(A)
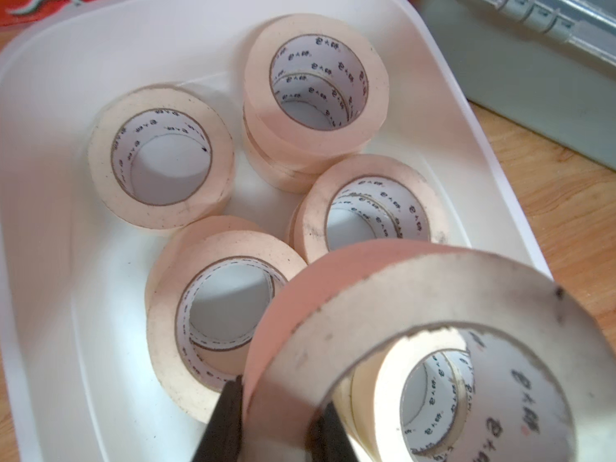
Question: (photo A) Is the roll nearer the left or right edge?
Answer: left

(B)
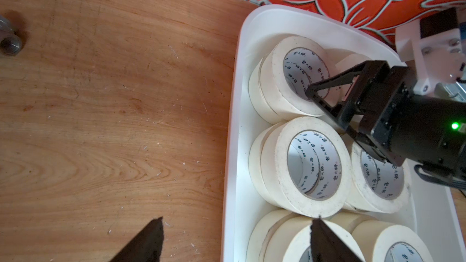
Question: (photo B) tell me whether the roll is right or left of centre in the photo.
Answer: right

